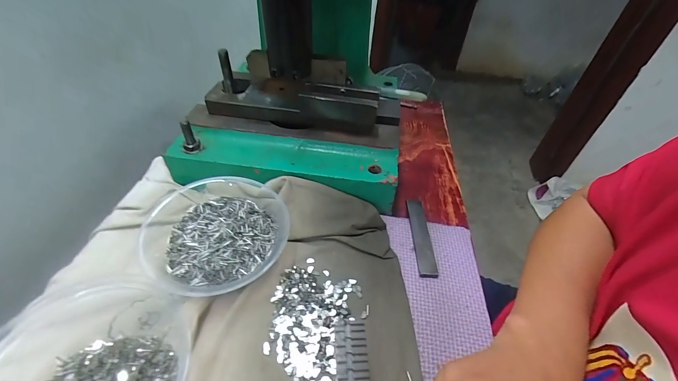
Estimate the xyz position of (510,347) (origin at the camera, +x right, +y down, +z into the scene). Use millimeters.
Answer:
(116, 106, 205)

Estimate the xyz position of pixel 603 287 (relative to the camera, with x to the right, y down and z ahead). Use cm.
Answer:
(20.0, 7.3, 22.9)

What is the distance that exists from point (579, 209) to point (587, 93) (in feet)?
4.024

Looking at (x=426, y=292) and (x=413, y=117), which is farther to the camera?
(x=413, y=117)

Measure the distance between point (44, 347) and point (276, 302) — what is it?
18.1 cm

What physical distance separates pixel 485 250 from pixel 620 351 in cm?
108.3

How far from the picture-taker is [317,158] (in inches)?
13.44

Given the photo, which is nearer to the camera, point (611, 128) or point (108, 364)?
point (108, 364)

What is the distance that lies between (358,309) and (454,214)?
0.177 meters

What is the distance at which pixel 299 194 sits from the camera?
0.313 metres

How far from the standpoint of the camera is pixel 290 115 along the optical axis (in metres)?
0.358

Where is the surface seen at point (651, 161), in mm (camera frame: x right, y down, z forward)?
(267, -24, 259)

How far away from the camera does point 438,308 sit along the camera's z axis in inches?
10.68

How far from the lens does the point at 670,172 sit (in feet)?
0.783

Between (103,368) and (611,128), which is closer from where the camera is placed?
(103,368)

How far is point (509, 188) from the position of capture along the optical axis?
58.15 inches

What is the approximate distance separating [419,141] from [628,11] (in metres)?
1.153

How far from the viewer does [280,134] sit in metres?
0.353

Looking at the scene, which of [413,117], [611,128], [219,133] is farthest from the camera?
[611,128]

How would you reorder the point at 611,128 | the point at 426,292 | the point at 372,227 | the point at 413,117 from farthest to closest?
the point at 611,128, the point at 413,117, the point at 372,227, the point at 426,292

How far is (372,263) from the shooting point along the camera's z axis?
11.59 inches

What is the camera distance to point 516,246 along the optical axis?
1198 mm

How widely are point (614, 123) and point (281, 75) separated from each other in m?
1.433
